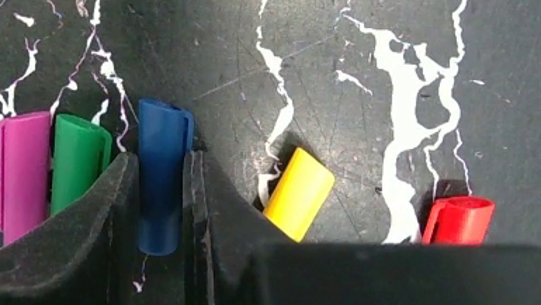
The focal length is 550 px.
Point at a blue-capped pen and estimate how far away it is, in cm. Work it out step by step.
Position in the image: (166, 124)
Edges: (165, 255), (166, 104)
Apparent span = √((166 - 165)² + (255 - 104)²) = 151 px
Actual span ≈ 4.1 cm
Distance = focal length · actual span / apparent span = 550 · 4.1 / 151 = 14.9 cm
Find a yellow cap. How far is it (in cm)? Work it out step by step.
Position in the image: (300, 194)
Edges: (279, 184), (319, 206)
Apparent span = √((319 - 279)² + (206 - 184)²) = 46 px
Actual span ≈ 1.2 cm
Distance = focal length · actual span / apparent span = 550 · 1.2 / 46 = 14.3 cm
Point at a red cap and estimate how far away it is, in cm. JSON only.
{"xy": [460, 218], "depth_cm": 14.9}
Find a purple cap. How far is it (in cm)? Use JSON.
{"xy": [21, 137], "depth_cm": 14.0}
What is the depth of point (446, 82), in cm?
15.1
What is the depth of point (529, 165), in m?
0.156
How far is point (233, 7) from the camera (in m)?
0.145
